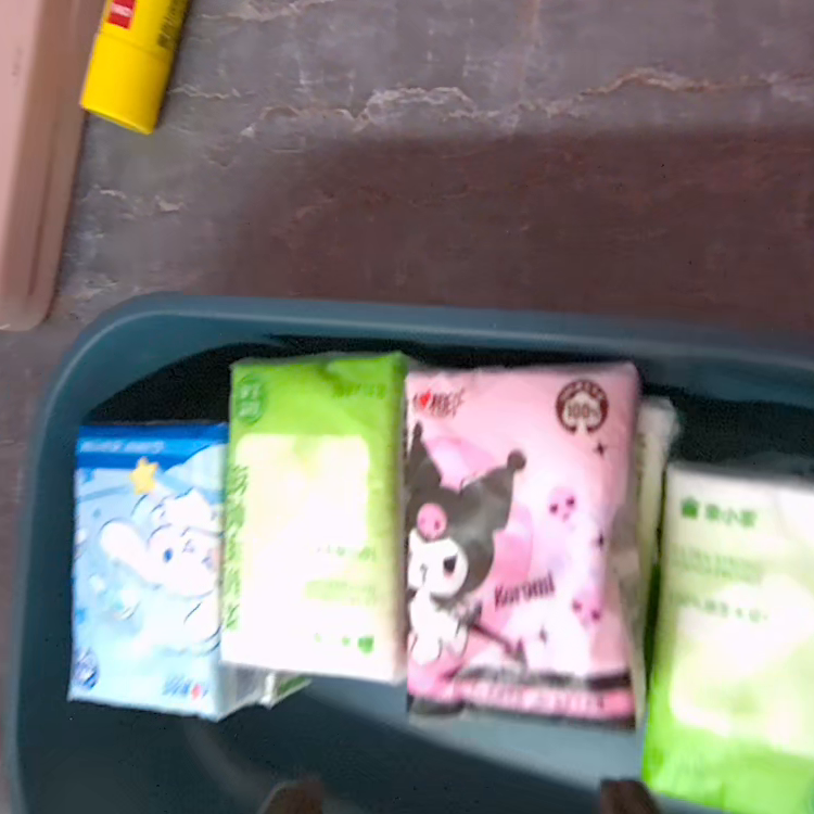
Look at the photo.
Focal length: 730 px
(1) If a gradient fades the image to black at its bottom edge, which of the blue pocket tissue pack @ (147, 563) or the pink pack @ (522, 436) would be dimmed more?
Solution: the blue pocket tissue pack
(2) Scanning the image column by column from left to right, which do you reach first, the light green pack @ (783, 595) or the blue pocket tissue pack @ (147, 563)?
Solution: the blue pocket tissue pack
(3) Would light from a torch held at the blue pocket tissue pack @ (147, 563) have to travel right or left across the picture to reach the pink pack @ (522, 436)?
Solution: right
(4) Mirror the photo across its vertical centre line. From the pink pack @ (522, 436), which way is the light green pack @ (783, 595) now, left or right?
Solution: left
